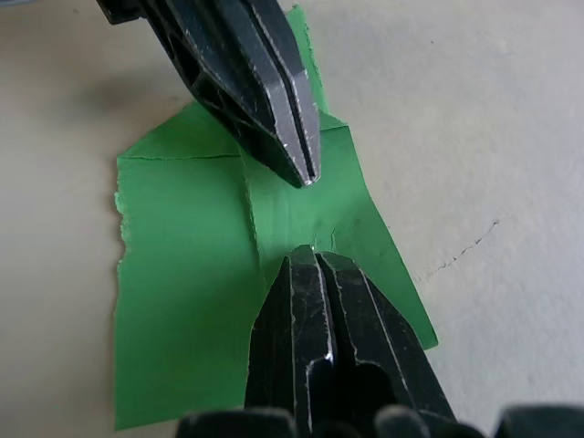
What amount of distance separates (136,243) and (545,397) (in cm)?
12.1

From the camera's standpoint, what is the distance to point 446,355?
9.7 cm

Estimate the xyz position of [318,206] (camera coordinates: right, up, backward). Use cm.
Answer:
(0.8, 0.3, -11.5)

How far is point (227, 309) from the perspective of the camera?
99 millimetres

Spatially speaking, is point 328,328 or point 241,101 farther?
point 241,101

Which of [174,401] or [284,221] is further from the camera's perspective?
[284,221]

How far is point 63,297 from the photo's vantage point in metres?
0.10

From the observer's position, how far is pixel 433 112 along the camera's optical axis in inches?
5.43

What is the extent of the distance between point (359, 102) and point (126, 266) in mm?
99

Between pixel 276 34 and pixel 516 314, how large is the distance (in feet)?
0.35

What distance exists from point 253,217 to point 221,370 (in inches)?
1.72

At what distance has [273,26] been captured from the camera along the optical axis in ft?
0.31

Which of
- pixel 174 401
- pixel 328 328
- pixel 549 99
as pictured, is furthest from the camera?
pixel 549 99

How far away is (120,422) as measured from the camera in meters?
0.08

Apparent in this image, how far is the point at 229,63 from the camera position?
94 mm

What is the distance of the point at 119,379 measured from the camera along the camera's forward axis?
0.289 ft

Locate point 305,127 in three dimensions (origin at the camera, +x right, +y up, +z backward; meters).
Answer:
(0.004, 0.025, -0.100)

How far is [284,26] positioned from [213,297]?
0.08 metres

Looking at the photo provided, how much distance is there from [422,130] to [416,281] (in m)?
0.06

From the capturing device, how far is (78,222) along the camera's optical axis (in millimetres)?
104

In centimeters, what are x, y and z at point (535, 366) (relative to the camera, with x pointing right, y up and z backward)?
(6.8, -4.2, -9.9)

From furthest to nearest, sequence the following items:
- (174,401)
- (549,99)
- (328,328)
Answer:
1. (549,99)
2. (174,401)
3. (328,328)

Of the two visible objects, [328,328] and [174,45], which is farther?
[174,45]
